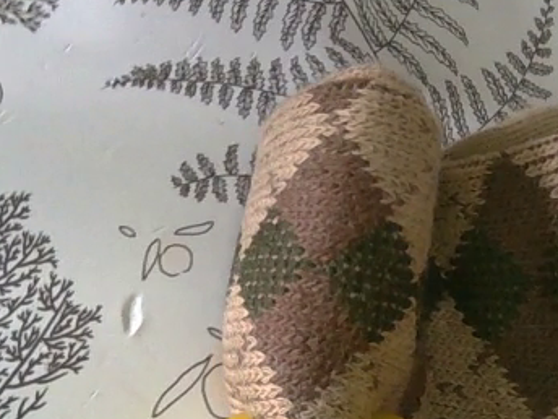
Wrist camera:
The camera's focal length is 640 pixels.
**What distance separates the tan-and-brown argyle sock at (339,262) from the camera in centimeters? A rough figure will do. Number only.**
8

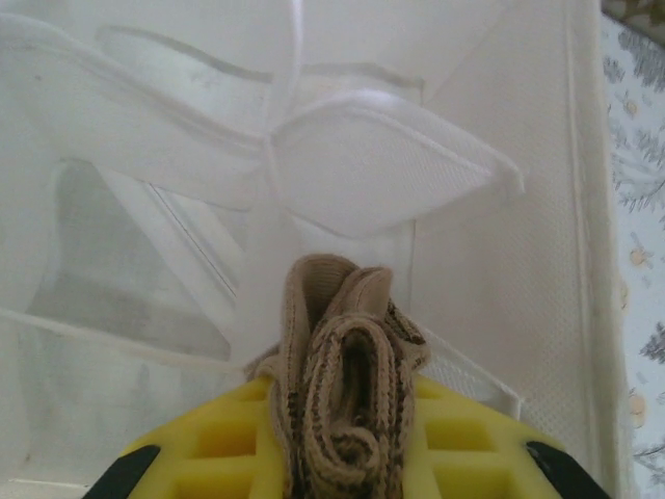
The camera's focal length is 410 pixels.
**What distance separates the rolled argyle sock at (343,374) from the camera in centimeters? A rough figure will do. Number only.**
8

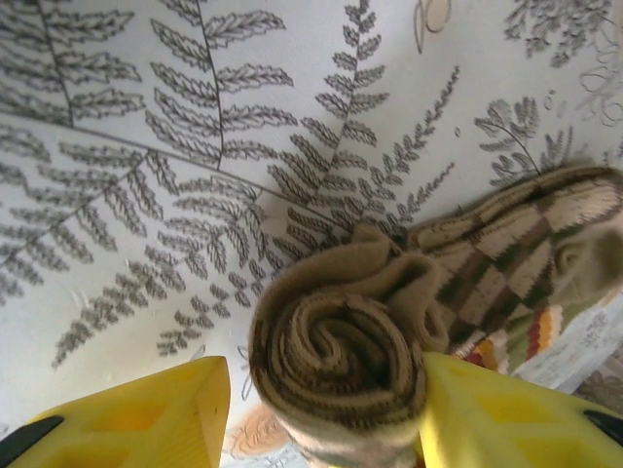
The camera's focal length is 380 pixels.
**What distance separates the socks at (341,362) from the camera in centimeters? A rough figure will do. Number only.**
8

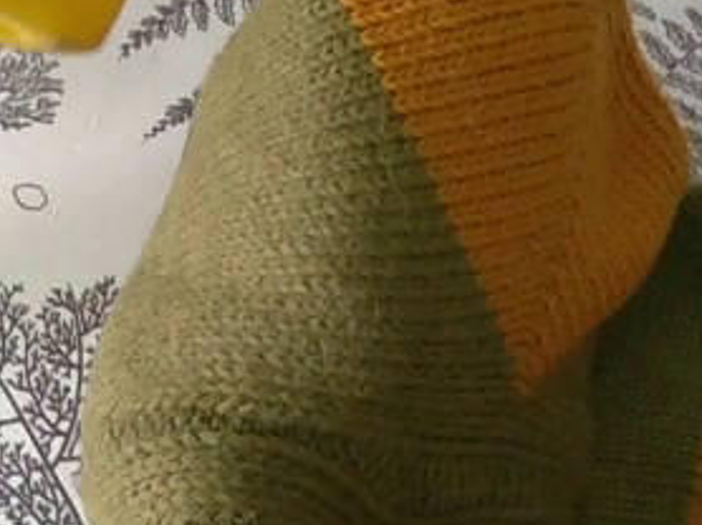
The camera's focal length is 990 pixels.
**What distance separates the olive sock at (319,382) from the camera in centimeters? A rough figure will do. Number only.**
9

